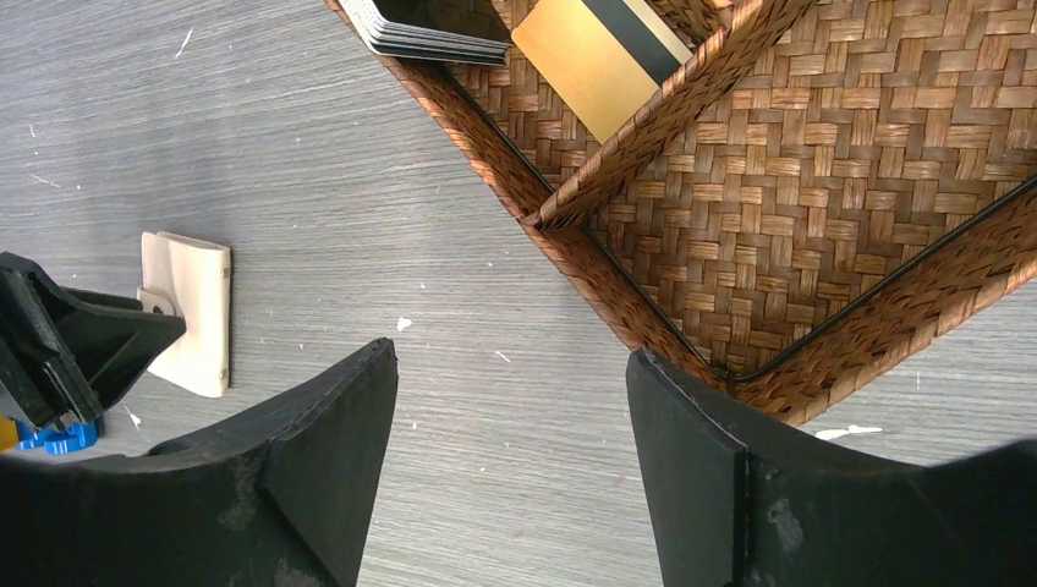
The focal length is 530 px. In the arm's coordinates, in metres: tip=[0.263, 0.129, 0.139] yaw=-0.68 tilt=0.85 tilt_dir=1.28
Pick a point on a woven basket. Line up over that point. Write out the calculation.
Woven basket: at (790, 226)
Spot straight below the gripper: (614, 303)
Gap right in the picture ≈ 0.077 m
Gap up in the picture ≈ 0.038 m
Picture right, in the arm's axes = (cos(yaw), sin(yaw)) = (cos(-0.68), sin(-0.68)) = (0.778, -0.629)
Picture up, in the arm's axes = (-sin(yaw), cos(yaw)) = (0.629, 0.778)
Move = gap right · picture right + gap up · picture up = 0.077 · (0.778, -0.629) + 0.038 · (0.629, 0.778) = (0.084, -0.019) m
Goal = tip + move = (0.263, 0.129) + (0.084, -0.019) = (0.347, 0.110) m
Distance to move = √(0.084² + (-0.019)²) = 0.086 m
Lined up before the move (within 0.02 m)? 0.086 ≥ 0.02, so no
